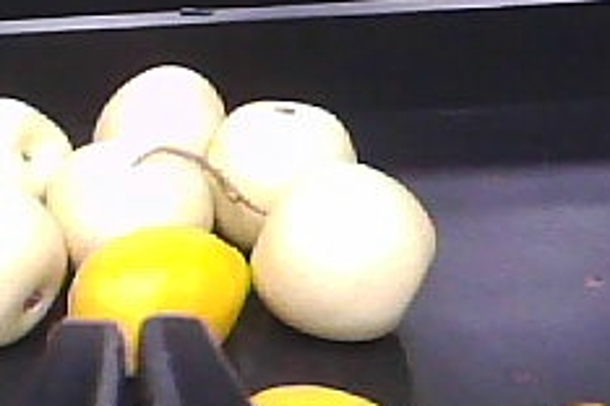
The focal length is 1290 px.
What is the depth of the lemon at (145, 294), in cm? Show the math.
Real size ~ 8.5 cm
Edges: (69, 317), (246, 265)
Apparent size = sqrt((246 - 69)**2 + (317 - 265)**2) = 184 px
Distance = focal length * real size / apparent size = 1290 * 8.5 / 184 = 59.6 cm
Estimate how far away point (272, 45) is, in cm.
80.4
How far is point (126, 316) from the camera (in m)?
0.55
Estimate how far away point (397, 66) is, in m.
0.81
